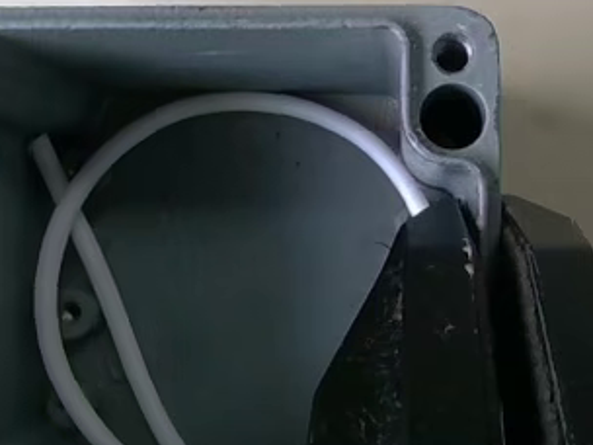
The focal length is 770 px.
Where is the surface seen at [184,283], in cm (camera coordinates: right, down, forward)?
(-1.6, 0.9, 11.9)

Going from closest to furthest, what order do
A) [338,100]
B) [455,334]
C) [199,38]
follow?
[455,334] → [199,38] → [338,100]

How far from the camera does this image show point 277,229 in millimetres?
117

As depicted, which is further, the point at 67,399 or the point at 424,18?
the point at 67,399

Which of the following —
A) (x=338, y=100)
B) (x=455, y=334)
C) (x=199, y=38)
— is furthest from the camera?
(x=338, y=100)

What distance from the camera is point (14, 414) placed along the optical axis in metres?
0.11

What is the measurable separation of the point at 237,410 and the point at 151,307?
0.79 inches

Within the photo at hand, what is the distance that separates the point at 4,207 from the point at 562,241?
7.6cm

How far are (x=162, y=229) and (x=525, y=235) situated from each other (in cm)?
5.9

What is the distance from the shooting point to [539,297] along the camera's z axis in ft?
0.23

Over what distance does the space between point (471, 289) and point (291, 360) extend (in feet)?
0.17

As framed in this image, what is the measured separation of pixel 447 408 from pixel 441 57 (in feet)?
0.13

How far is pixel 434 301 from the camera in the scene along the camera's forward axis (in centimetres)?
7.1

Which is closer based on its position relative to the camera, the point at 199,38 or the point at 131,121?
the point at 199,38

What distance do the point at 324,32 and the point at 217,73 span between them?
26mm

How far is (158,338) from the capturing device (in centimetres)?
12.1

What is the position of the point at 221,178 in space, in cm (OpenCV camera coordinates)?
(-1.1, -0.7, 11.7)

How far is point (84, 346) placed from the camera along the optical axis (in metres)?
0.12

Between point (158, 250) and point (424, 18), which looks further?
point (158, 250)

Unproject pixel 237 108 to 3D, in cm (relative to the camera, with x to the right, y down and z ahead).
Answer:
(-0.8, -1.7, 11.2)

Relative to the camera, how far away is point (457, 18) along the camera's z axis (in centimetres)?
8.0

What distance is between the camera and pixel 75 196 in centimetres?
11.7

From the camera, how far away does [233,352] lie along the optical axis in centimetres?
11.9
